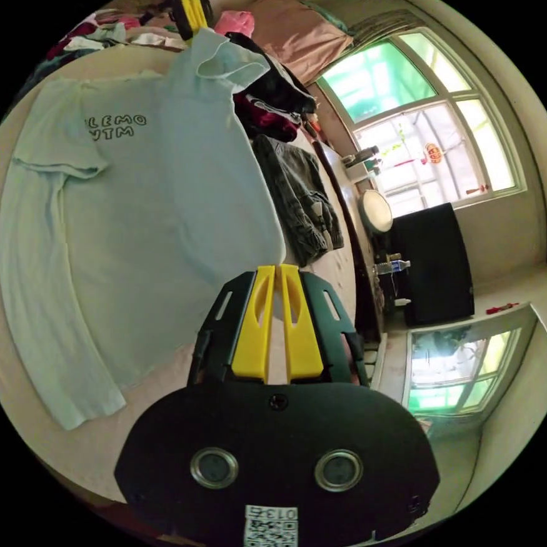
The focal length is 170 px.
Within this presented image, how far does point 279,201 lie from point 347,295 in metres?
0.480

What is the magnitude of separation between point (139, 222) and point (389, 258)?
1.331 m

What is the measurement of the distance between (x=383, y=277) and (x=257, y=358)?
3.959 ft

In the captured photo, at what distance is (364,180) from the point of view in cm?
115.8

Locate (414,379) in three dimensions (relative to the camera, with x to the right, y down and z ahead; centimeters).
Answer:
(79.9, 61.2, 68.6)

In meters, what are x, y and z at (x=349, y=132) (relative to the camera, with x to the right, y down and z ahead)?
(0.628, -1.166, 1.083)

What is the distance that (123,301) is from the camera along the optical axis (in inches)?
6.25

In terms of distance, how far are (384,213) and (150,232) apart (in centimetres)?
134.8

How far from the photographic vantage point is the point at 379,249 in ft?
3.804

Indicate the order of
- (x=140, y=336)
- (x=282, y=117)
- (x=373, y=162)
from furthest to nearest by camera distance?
(x=373, y=162)
(x=282, y=117)
(x=140, y=336)

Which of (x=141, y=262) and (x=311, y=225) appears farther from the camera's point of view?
(x=311, y=225)

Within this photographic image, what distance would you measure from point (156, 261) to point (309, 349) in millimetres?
215

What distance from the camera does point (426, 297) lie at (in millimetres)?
931

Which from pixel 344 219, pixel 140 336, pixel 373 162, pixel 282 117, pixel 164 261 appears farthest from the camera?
pixel 373 162

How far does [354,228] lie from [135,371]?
95.7 cm

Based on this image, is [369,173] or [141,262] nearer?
[141,262]

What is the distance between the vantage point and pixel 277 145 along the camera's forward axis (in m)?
0.387

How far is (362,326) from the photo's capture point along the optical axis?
3.310ft

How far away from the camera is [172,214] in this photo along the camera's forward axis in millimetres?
218

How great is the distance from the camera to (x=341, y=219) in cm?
77.8

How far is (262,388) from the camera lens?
49 millimetres

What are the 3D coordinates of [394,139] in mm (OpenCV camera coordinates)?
(2721, -3000, 2645)

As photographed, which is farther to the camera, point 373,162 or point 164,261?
point 373,162
